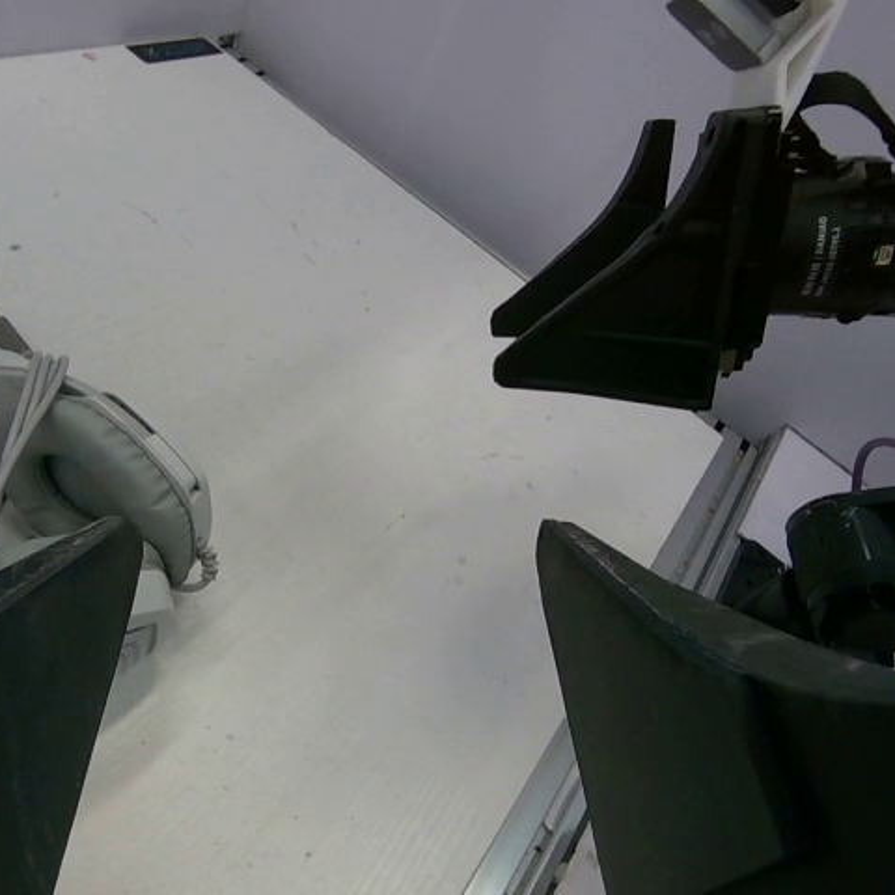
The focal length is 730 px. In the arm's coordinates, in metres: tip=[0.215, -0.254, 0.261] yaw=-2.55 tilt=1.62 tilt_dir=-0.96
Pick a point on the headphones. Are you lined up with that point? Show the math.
Headphones: pixel (90, 465)
Where the gripper would land, going straight down: (152, 845)
Error right in the picture ≈ -0.066 m
Error up in the picture ≈ 0.128 m
Picture right, in the arm's axes = (cos(yaw), sin(yaw)) = (cos(-2.55), sin(-2.55)) = (-0.830, -0.558)
Picture up, in the arm's axes = (-sin(yaw), cos(yaw)) = (0.558, -0.830)
Move = error right × picture right + error up × picture up = -0.066 × (-0.830, -0.558) + 0.128 × (0.558, -0.830) = (0.126, -0.069) m
Target = tip + move = (0.215, -0.254) + (0.126, -0.069) = (0.341, -0.323) m
Length of the move = √(0.126² + (-0.069)²) = 0.144 m
Lined up (within 0.02 m)? 0.144 ≥ 0.02, so no
